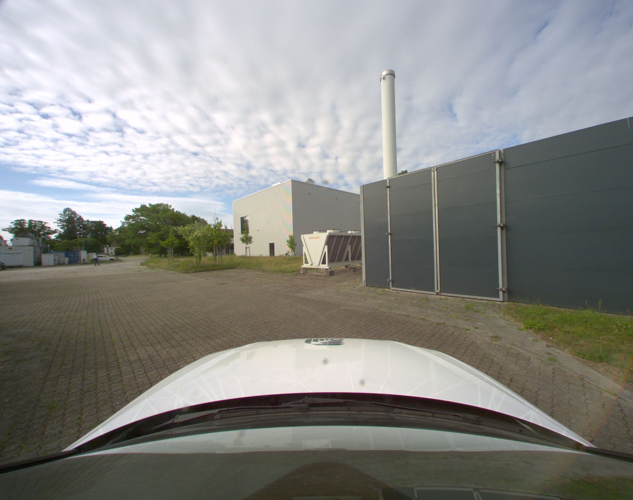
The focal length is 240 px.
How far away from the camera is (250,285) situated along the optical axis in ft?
39.0

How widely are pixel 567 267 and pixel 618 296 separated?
34.0 inches

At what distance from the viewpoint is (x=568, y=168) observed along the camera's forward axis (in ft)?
16.6

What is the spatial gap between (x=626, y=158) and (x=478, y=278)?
11.3ft

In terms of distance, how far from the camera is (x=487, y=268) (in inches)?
237

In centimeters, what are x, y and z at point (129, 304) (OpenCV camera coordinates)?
(-638, 184, 789)

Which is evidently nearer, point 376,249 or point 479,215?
point 479,215

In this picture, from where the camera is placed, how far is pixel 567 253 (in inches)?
201

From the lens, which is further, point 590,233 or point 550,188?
point 550,188

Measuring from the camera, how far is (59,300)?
30.4 ft

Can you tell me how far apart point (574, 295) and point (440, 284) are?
104 inches

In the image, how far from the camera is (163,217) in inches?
2686

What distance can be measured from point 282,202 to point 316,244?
34.0 m

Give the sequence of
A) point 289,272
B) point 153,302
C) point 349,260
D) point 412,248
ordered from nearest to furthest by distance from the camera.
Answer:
point 412,248 → point 153,302 → point 349,260 → point 289,272

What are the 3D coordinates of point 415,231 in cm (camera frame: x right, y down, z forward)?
(292, -54, 734)

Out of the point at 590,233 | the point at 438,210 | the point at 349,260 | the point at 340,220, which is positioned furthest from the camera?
the point at 340,220

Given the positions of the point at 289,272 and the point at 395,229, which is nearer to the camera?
the point at 395,229

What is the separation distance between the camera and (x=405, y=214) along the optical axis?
748 cm

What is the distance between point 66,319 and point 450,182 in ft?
35.7

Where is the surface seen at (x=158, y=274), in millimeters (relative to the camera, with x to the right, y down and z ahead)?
(-13679, 2113, 19973)

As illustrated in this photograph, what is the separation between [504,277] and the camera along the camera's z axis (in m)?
5.88

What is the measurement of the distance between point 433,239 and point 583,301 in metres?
3.31

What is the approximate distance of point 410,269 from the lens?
7423 mm
